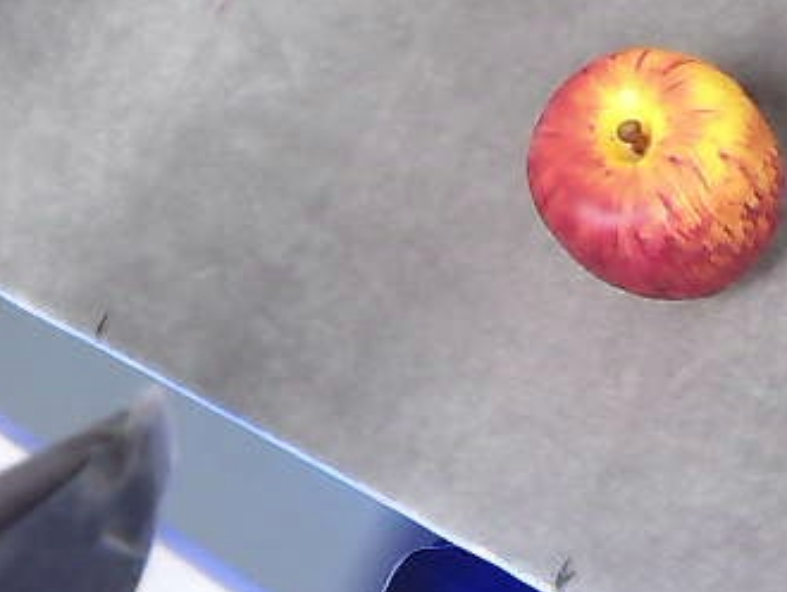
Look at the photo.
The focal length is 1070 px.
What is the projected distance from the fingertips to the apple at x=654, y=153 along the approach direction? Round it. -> 7 inches
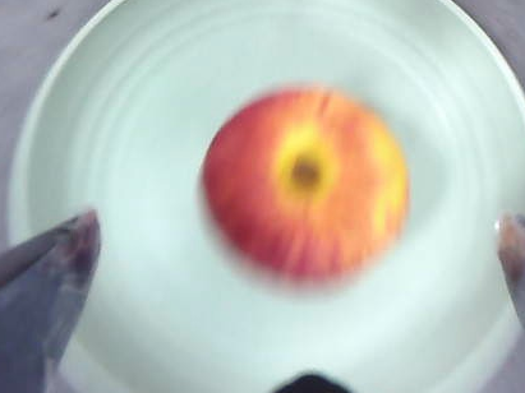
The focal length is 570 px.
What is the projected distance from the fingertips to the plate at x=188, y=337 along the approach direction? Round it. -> 3 inches
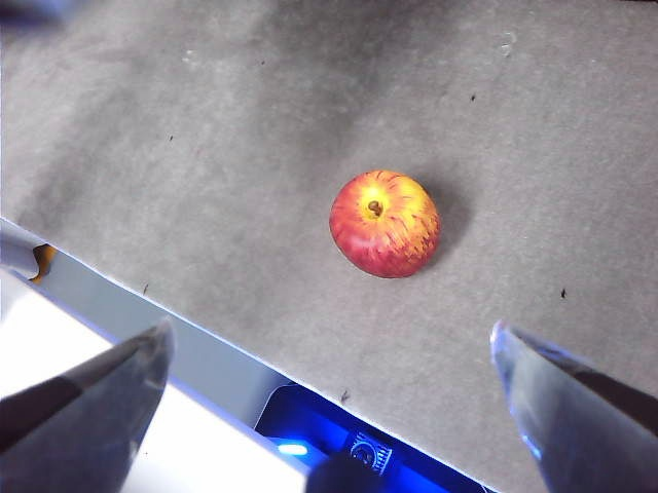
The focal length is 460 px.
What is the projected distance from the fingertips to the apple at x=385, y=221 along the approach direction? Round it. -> 6 inches
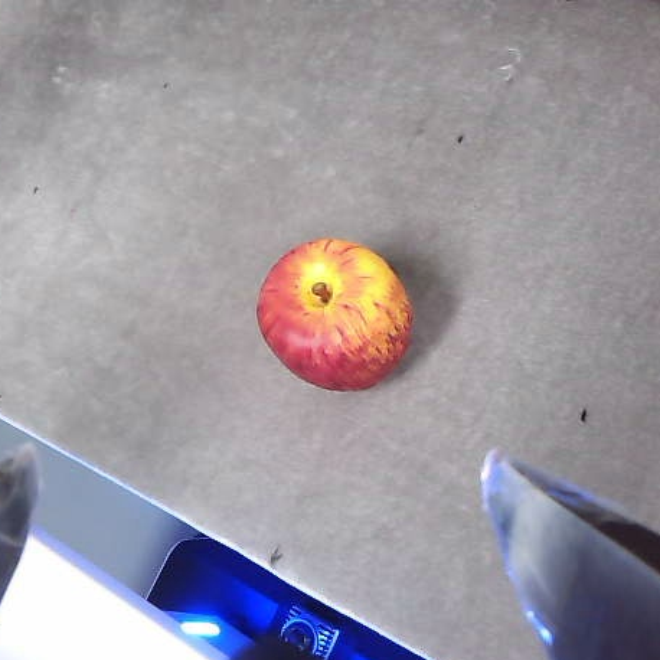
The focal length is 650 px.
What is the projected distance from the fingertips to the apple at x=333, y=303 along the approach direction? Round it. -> 7 inches
